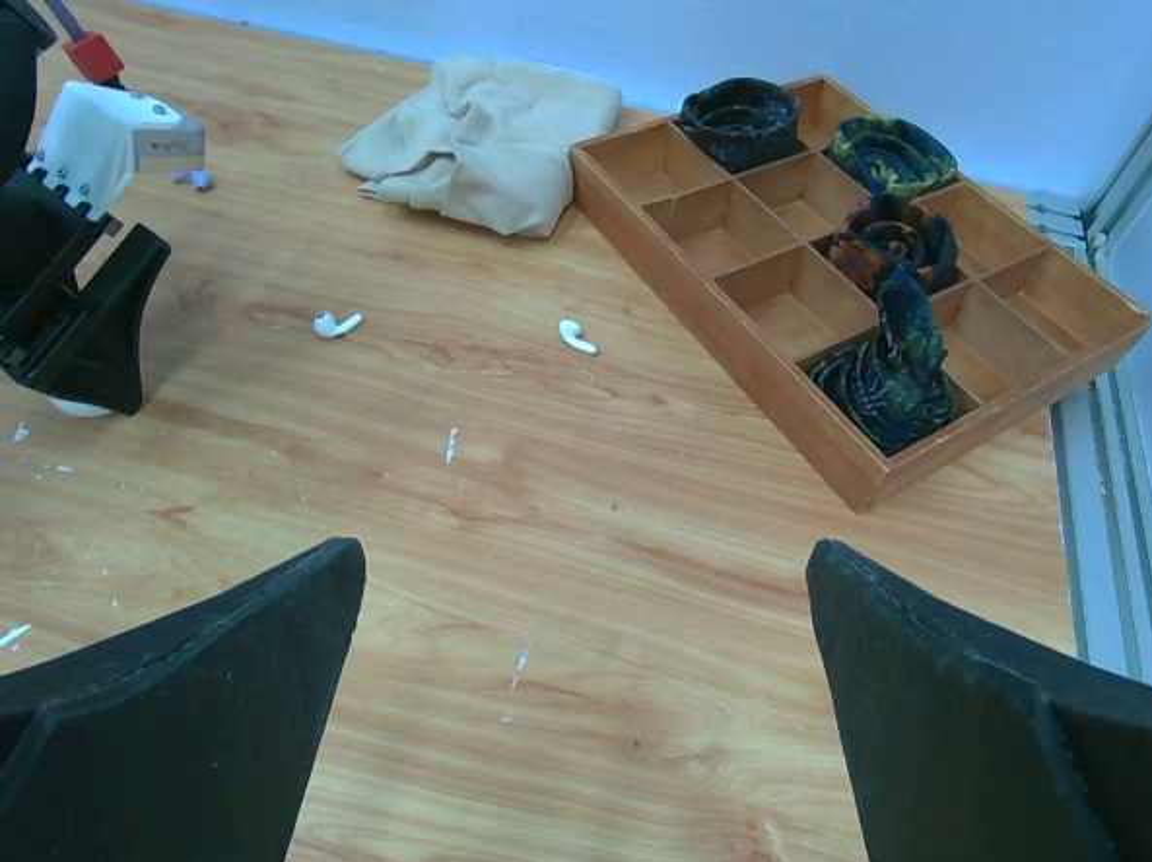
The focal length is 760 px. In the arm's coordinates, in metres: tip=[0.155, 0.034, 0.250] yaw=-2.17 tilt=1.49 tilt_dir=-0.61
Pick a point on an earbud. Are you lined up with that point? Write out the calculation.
Earbud: pixel (325, 325)
Spot straight below the gripper: (557, 812)
Gap right in the picture ≈ -0.167 m
Gap up in the picture ≈ 0.294 m
Picture right, in the arm's axes = (cos(yaw), sin(yaw)) = (cos(-2.17), sin(-2.17)) = (-0.564, -0.826)
Picture up, in the arm's axes = (-sin(yaw), cos(yaw)) = (0.826, -0.564)
Move = gap right × picture right + gap up × picture up = -0.167 × (-0.564, -0.826) + 0.294 × (0.826, -0.564) = (0.337, -0.028) m
New position = tip + move = (0.155, 0.034) + (0.337, -0.028) = (0.492, 0.006) m
Distance to move = √(0.337² + (-0.028)²) = 0.338 m
Lined up (within 0.02 m)? 0.338 ≥ 0.02, so no
